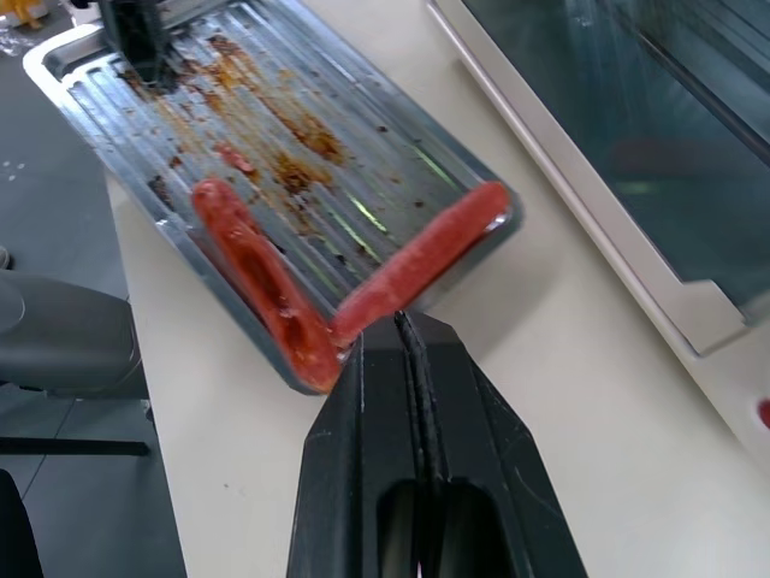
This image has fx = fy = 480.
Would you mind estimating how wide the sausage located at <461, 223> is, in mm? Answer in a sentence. It measures about 19 millimeters.
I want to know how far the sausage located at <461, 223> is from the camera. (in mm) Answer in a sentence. The depth is 211 millimeters.
